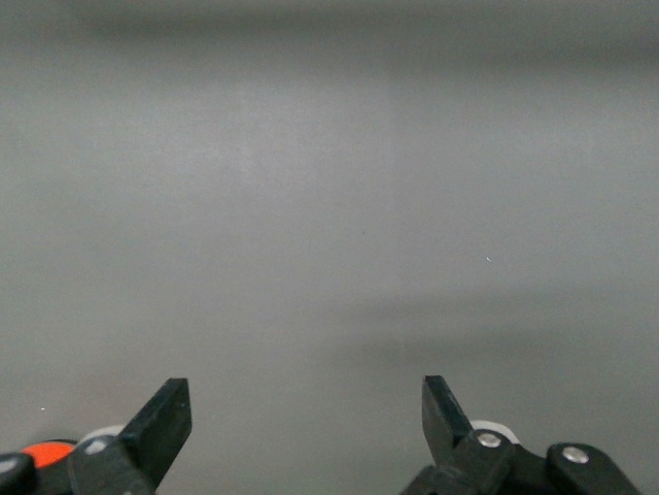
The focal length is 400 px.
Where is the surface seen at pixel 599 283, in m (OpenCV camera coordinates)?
(0.407, 0.047, 0.604)

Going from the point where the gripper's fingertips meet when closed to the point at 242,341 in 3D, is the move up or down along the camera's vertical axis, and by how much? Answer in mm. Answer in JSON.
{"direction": "down", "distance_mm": 75}

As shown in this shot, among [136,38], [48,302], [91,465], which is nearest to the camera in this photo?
[91,465]

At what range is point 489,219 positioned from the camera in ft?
1.940

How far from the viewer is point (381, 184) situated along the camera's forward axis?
0.584 m

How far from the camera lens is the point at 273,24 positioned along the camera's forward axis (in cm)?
55.8

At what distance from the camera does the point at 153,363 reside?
0.611 meters

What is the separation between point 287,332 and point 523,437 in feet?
1.347

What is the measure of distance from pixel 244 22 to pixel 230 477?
690 millimetres

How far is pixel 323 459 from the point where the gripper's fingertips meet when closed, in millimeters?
538

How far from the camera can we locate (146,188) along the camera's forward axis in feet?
1.908

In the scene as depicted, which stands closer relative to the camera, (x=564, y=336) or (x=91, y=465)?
(x=91, y=465)

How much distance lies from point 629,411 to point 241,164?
0.714 meters

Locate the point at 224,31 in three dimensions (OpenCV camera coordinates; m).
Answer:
(-0.152, -0.311, 0.559)

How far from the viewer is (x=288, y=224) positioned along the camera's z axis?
58.9 cm

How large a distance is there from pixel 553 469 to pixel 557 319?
0.593 meters

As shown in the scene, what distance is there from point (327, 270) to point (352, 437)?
26.9cm

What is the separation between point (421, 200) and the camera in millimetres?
587

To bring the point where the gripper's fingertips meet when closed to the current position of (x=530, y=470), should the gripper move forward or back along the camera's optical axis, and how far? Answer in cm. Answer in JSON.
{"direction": "back", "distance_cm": 6.4}

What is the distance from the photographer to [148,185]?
22.88 inches

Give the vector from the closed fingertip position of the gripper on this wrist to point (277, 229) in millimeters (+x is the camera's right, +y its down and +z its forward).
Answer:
(-71, -95, 426)

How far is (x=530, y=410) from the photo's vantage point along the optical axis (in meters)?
0.624

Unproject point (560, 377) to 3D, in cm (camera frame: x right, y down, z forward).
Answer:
(35.7, 19.7, 61.9)

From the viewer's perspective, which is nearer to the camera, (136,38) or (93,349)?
(136,38)

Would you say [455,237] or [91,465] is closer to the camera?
[91,465]

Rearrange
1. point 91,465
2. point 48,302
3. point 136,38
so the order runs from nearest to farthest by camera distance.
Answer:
point 91,465, point 136,38, point 48,302

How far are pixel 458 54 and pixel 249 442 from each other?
66.4cm
